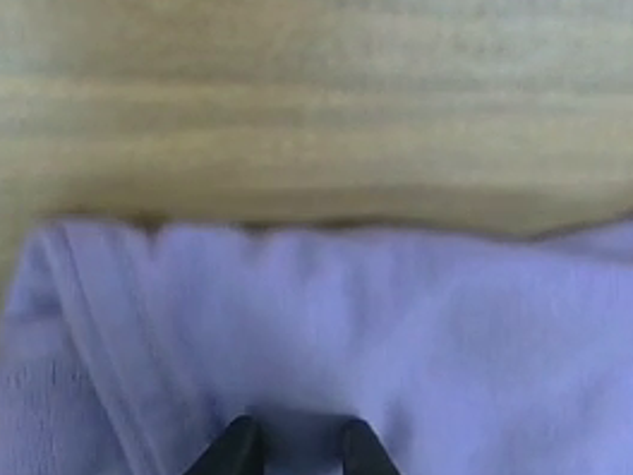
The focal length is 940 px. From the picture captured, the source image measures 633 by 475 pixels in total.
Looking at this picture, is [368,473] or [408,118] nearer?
[368,473]

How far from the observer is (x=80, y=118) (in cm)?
14.0

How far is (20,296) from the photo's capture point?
14.2 centimetres

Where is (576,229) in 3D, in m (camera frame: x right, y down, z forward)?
(0.044, -0.001, 0.157)

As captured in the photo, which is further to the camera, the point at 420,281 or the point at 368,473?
the point at 420,281

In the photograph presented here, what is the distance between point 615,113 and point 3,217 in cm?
9.7

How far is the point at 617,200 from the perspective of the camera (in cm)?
15.6

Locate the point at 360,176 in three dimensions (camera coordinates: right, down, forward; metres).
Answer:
(0.007, -0.009, 0.148)

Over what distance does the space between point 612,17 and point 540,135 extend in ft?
0.07

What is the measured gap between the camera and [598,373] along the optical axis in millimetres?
161

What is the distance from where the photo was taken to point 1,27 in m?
0.14

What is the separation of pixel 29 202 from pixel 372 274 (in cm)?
5.4

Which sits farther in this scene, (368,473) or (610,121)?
(610,121)

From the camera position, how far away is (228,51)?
0.14 m

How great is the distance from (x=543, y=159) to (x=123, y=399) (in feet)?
0.25

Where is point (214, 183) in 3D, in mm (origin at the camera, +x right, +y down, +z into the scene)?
(-15, -8, 145)

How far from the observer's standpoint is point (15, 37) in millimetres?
136

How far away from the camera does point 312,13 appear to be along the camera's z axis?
0.14 meters

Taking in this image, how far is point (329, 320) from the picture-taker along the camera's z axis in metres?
0.15

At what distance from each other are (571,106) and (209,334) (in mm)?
68

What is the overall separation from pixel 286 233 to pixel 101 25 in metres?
0.04
